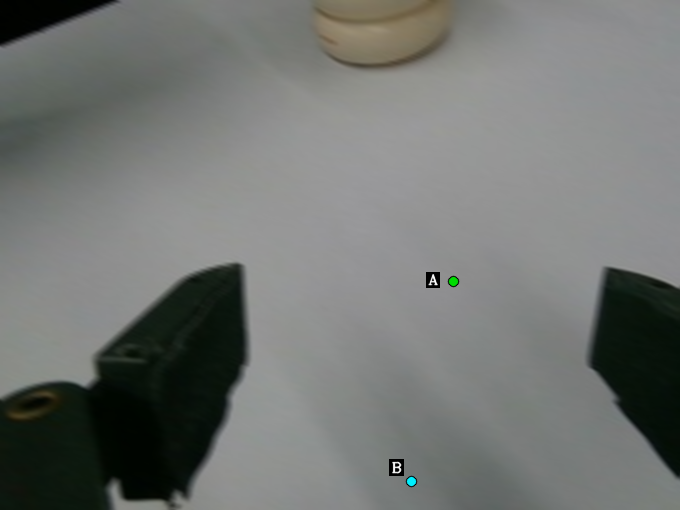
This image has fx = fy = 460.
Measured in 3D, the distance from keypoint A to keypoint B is 0.087 metres.
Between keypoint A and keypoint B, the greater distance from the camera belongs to keypoint A.
